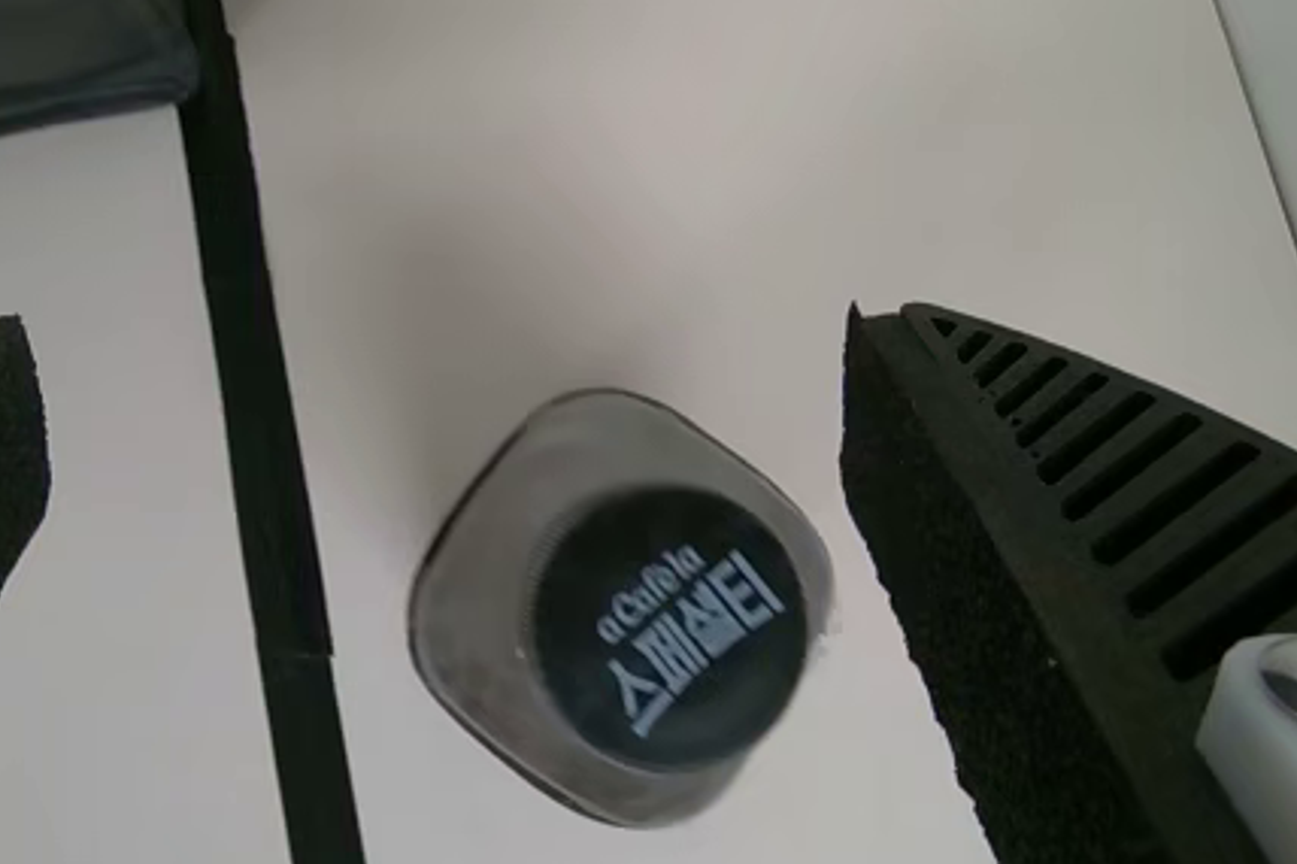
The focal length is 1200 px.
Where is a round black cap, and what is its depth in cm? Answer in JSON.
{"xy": [671, 632], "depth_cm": 16.4}
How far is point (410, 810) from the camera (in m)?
0.309
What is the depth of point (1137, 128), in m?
0.363
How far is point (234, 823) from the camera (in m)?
0.306
